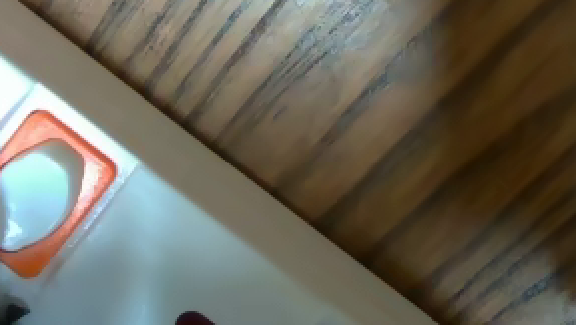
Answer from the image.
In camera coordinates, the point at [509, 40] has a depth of 4 inches.
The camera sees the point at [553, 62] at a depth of 4 inches.
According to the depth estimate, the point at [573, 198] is 4 inches from the camera.
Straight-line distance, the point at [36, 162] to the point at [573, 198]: 3 inches.
